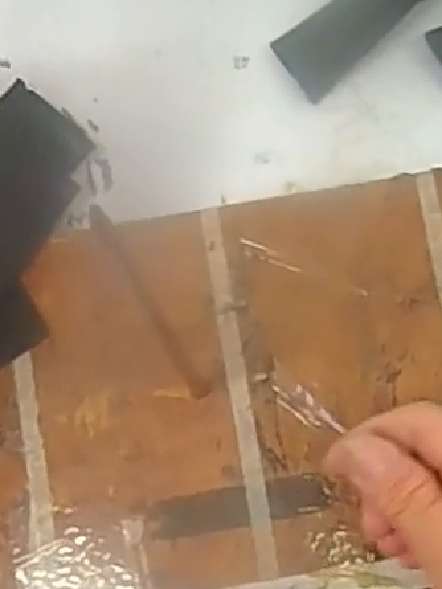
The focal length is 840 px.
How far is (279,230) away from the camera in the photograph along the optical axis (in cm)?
41.7

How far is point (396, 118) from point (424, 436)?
205mm

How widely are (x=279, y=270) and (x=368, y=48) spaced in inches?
5.14

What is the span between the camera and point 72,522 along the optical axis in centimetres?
39.0

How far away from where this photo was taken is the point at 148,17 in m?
0.465

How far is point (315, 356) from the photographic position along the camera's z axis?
400mm

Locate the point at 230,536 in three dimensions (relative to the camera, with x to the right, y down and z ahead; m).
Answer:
(0.005, 0.111, 0.385)

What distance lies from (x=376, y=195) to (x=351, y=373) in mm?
91

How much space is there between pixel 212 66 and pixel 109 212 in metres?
0.101

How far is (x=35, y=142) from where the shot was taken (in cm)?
42.9

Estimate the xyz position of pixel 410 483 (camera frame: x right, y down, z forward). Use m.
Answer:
(0.065, 0.065, 0.287)

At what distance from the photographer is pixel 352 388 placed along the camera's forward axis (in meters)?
0.397

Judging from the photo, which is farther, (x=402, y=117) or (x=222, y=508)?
(x=402, y=117)

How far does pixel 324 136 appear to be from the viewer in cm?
44.1

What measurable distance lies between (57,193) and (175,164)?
0.063m

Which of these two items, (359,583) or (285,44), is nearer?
(359,583)

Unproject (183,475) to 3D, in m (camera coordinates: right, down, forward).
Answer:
(-0.017, 0.085, 0.391)

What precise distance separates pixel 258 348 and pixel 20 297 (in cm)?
11.9

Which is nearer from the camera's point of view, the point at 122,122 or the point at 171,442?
the point at 171,442

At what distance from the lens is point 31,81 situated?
45.0cm

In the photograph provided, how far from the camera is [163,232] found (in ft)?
1.371
